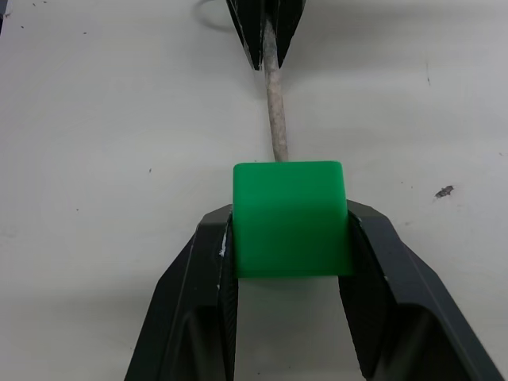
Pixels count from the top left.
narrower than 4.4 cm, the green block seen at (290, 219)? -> yes
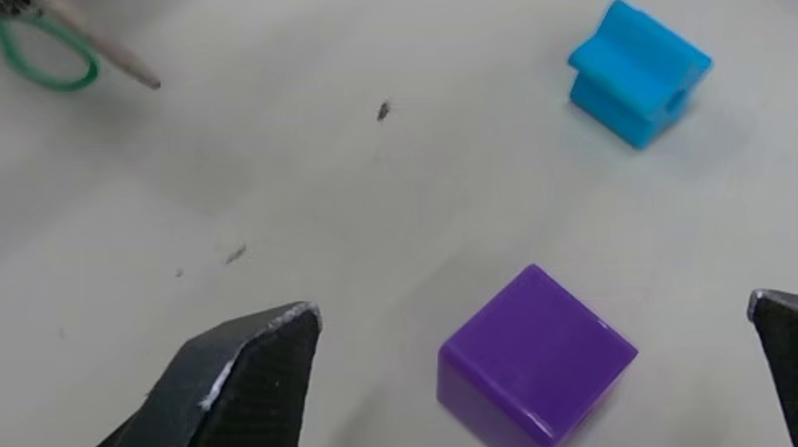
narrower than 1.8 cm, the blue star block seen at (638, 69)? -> no
